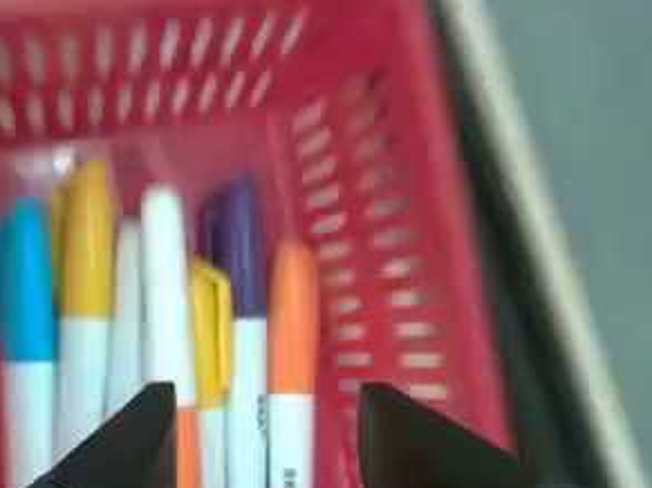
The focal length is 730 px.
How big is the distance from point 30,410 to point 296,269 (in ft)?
0.242

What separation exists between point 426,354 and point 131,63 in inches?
3.54

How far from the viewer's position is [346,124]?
177mm

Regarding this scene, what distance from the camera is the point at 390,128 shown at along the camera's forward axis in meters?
0.165

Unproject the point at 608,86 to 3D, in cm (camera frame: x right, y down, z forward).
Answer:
(39.2, -22.3, 112.9)

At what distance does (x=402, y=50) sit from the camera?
15.7 cm

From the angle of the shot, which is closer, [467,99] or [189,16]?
[189,16]

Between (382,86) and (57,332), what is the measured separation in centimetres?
9.2

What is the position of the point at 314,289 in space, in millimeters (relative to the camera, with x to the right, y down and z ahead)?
(-4, 12, 189)

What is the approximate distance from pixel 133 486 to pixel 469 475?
0.112 feet

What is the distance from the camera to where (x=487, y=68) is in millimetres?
220

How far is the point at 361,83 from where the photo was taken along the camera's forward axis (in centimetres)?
16.9

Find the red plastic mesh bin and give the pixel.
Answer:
[377,211]

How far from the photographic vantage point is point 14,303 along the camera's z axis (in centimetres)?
15.7

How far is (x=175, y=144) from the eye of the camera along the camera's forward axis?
7.33 inches

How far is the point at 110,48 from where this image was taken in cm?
14.4

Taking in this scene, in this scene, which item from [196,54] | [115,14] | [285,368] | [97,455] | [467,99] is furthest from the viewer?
[467,99]

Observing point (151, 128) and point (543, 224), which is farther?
point (543, 224)
